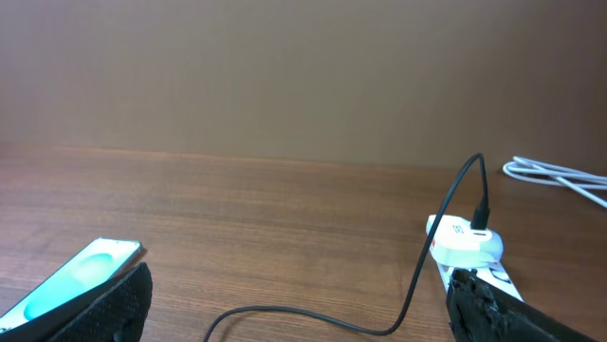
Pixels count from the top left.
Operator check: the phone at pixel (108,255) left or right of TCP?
Left

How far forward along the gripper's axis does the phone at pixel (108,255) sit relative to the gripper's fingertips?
0.218 m

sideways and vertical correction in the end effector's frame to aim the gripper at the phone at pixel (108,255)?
0.232 m to the left, 0.174 m down

